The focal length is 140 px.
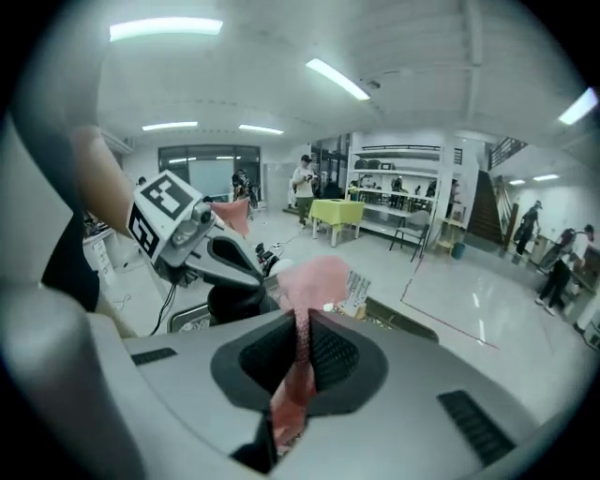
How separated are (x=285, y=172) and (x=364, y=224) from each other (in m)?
3.694

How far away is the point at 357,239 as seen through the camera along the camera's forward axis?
2811 mm

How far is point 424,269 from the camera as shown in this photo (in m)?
1.738

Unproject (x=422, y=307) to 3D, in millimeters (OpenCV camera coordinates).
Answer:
(1230, 688, 1126)

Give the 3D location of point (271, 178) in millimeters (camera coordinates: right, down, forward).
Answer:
(-1174, -2287, 4914)

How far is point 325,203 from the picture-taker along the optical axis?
2.324 meters

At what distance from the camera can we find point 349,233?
3.134 meters

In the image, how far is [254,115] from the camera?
9.013 feet

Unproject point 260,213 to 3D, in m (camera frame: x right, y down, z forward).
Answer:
(-1.586, -1.003, 5.042)

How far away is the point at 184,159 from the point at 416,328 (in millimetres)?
6061

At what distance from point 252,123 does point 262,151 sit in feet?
4.780

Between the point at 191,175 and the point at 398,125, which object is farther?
the point at 191,175

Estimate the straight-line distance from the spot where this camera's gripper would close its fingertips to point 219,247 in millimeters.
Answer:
148

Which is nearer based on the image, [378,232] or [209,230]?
[209,230]

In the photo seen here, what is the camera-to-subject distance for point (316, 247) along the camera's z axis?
2.441 m

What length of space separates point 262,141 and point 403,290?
19.375 ft

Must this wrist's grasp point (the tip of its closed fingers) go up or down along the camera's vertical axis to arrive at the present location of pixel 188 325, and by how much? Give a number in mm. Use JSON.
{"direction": "down", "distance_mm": 219}

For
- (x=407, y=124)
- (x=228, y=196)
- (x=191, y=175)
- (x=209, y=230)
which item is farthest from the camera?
(x=228, y=196)

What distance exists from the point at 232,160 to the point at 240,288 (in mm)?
5847

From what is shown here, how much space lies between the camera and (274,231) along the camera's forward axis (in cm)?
324.1

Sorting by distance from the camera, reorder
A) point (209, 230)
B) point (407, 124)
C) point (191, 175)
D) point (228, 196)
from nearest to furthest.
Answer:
1. point (209, 230)
2. point (407, 124)
3. point (191, 175)
4. point (228, 196)

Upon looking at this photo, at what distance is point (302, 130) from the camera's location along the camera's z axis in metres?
3.844

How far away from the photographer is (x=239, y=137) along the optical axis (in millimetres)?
4033

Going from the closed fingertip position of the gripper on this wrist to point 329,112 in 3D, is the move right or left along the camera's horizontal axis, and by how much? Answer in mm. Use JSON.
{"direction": "right", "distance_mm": 648}

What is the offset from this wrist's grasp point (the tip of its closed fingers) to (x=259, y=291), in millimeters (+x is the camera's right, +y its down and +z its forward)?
(-55, 18, 81)

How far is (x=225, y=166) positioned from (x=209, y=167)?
0.574m

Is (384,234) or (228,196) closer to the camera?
(384,234)
